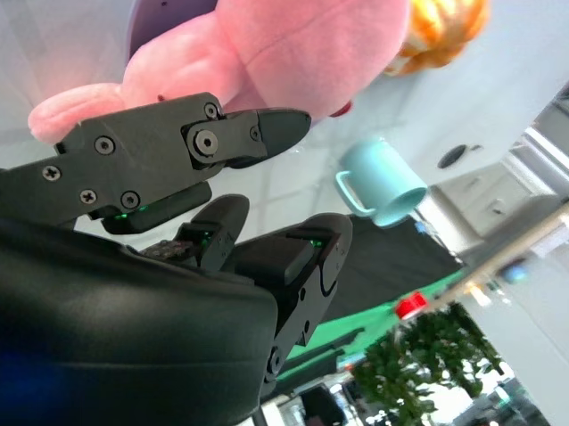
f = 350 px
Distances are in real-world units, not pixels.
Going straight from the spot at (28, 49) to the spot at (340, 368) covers one thousand five hundred seven millimetres.
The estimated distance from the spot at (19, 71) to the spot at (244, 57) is one hundred fifty-two millimetres.
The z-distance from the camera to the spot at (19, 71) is two hundred twenty-one millimetres.
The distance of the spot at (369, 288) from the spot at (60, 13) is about eight hundred twenty-six millimetres.
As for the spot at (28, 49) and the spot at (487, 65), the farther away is the spot at (487, 65).
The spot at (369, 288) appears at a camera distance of eight hundred eighty-nine millimetres.
